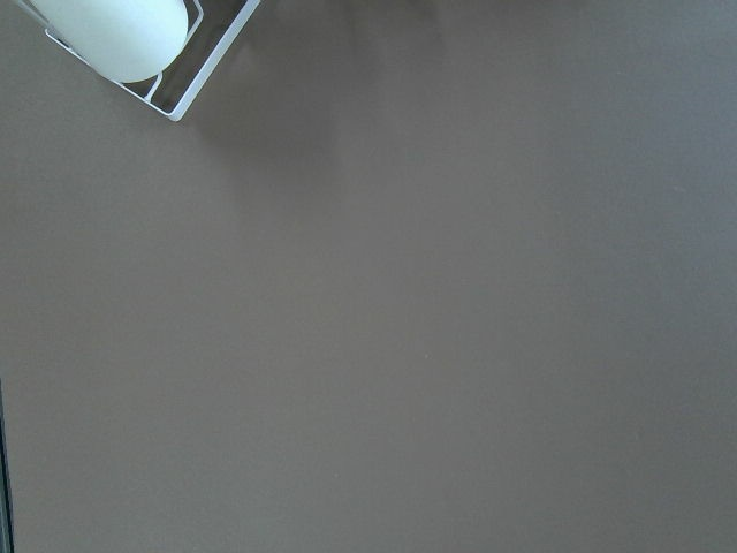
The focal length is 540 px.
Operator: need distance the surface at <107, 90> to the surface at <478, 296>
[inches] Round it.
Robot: 14 inches.
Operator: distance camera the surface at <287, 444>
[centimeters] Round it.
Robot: 41 centimeters.
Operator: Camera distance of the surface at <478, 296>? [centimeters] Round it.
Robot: 41 centimeters.
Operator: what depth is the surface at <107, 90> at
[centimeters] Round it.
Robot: 44 centimeters.
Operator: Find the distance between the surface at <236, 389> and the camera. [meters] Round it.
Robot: 0.42 meters.
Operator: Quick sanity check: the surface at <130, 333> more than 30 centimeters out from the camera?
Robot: Yep.
